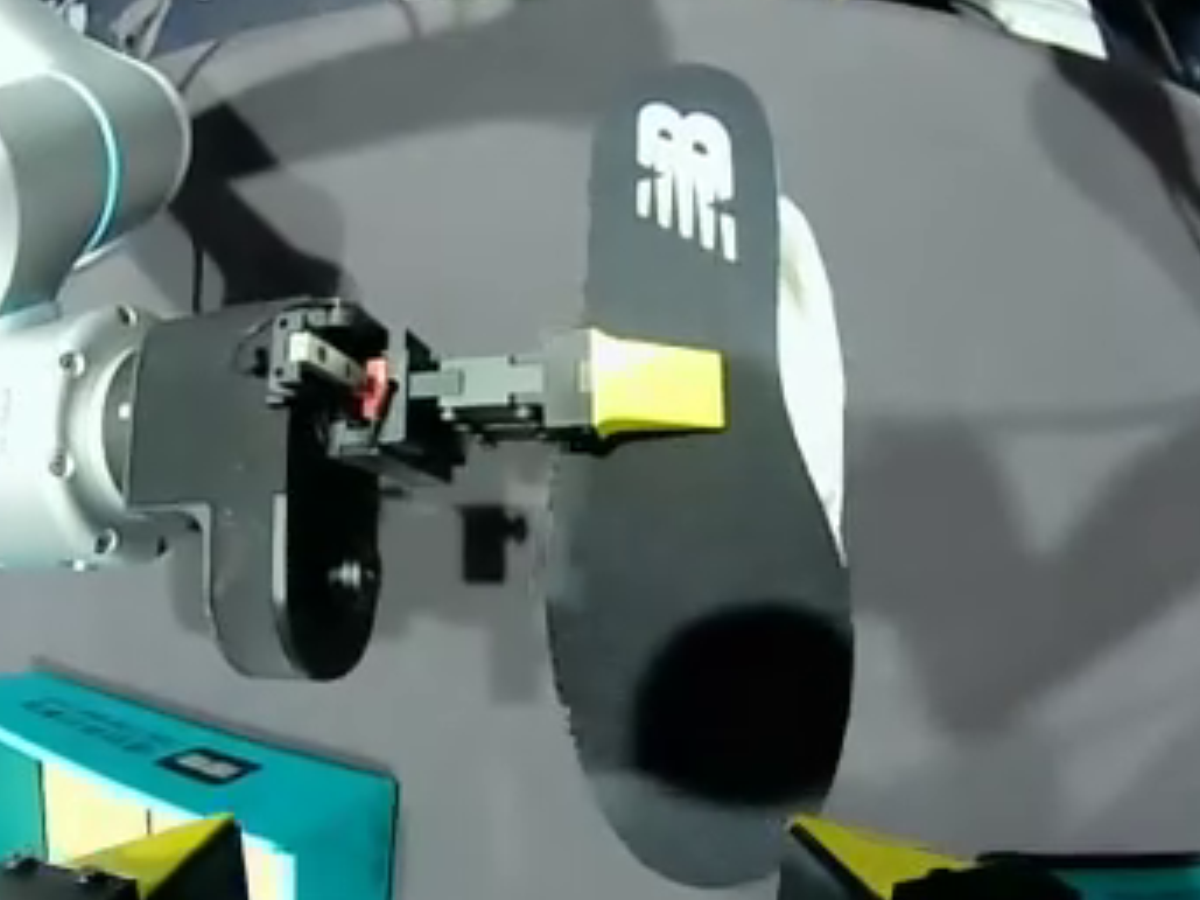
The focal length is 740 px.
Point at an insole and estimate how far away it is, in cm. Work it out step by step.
Position in the image: (697, 586)
Edge pixels: (554, 476), (809, 476)
Size in pixels = 809 - 554 = 255 px
Actual size ~ 7.2 cm
Depth = focal length * actual size / size in pixels = 740 * 7.2 / 255 = 20.9 cm
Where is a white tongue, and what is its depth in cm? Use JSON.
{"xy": [806, 302], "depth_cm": 33.6}
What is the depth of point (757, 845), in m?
0.20
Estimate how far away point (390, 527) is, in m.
0.48
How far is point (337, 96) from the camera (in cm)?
49.7
